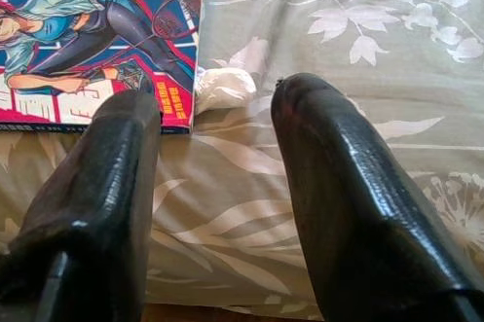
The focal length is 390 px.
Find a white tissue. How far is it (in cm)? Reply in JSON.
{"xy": [228, 87], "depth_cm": 28.1}
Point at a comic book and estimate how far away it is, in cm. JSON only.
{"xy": [35, 53], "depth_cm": 31.3}
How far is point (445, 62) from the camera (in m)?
0.315
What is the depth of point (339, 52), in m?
0.321
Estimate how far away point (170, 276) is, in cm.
35.0
